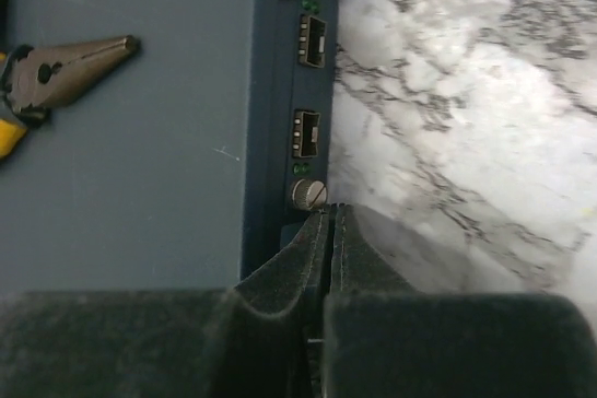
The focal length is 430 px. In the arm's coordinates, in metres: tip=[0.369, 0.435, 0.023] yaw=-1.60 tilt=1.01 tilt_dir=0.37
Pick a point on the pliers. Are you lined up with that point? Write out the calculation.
Pliers: pixel (42, 79)
Spot straight below the gripper: (336, 214)
Error right in the picture: about -0.103 m
Error up in the picture: about 0.052 m
Picture right, in the arm's axes = (cos(yaw), sin(yaw)) = (cos(-1.60), sin(-1.60)) = (-0.029, -1.000)
Picture up, in the arm's axes = (-sin(yaw), cos(yaw)) = (1.000, -0.029)
Move = error right * picture right + error up * picture up = -0.103 * (-0.029, -1.000) + 0.052 * (1.000, -0.029) = (0.055, 0.101) m
New position = tip + move = (0.369, 0.435) + (0.055, 0.101) = (0.424, 0.536) m
Distance to move = sqrt(0.055^2 + 0.101^2) = 0.115 m
Lined up (within 0.02 m)? 0.115 >= 0.02, so no
